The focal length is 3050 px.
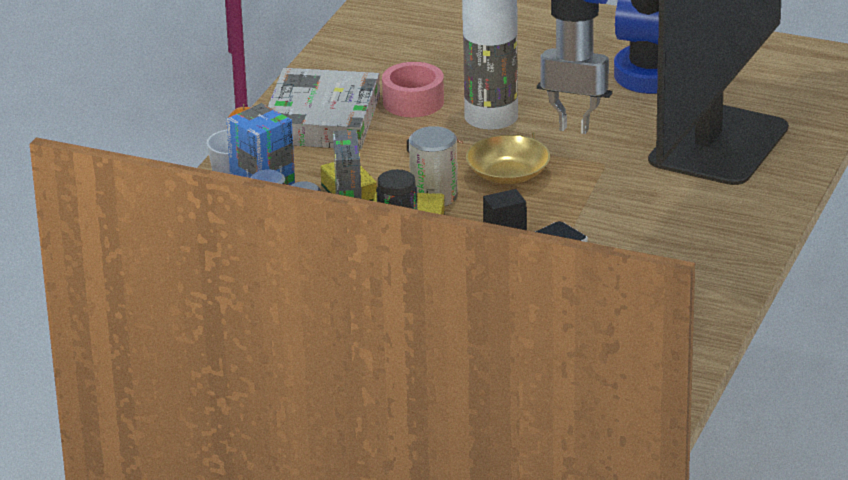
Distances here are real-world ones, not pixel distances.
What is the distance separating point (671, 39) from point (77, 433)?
3.517 ft

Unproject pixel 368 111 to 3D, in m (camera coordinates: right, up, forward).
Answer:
(-0.090, 0.209, 4.963)

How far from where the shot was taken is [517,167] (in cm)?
485.3

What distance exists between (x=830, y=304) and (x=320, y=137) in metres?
1.531

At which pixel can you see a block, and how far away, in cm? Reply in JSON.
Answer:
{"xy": [505, 209], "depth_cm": 465.3}

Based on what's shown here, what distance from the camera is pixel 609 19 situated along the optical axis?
527.6 centimetres

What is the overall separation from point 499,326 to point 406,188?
436 mm

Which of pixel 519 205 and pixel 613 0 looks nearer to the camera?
pixel 519 205

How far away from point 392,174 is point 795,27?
2647 mm

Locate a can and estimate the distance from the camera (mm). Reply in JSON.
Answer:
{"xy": [434, 162], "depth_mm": 4711}

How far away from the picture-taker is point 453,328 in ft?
13.860

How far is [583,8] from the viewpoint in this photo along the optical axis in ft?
14.812

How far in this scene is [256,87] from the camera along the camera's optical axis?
686.4cm

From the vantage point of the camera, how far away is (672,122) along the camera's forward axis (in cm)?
466.6

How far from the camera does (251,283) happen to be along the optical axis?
4321 mm

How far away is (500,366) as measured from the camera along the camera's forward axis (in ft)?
13.869

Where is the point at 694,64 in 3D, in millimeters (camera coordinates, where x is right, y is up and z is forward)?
(416, 270, 4698)

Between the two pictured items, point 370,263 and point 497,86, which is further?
point 497,86

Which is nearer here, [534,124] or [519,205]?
[519,205]
